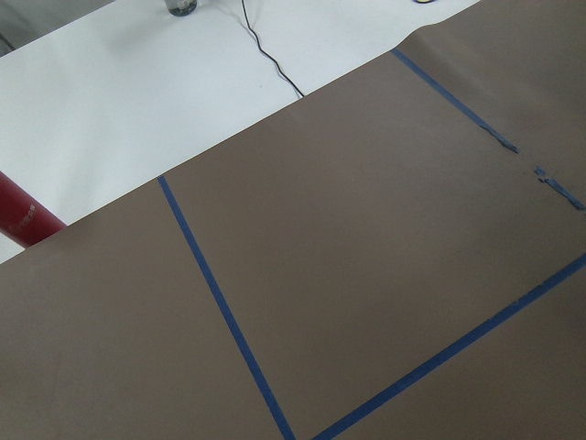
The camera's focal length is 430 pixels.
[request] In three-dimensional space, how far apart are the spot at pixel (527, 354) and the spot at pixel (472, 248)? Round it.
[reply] ~12 centimeters
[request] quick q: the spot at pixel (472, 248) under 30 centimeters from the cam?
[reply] no
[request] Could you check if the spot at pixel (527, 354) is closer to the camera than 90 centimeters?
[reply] yes
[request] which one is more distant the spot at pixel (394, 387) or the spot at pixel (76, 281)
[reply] the spot at pixel (76, 281)
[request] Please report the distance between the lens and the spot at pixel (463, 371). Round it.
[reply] ~42 centimeters
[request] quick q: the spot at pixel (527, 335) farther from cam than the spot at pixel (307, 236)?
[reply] no
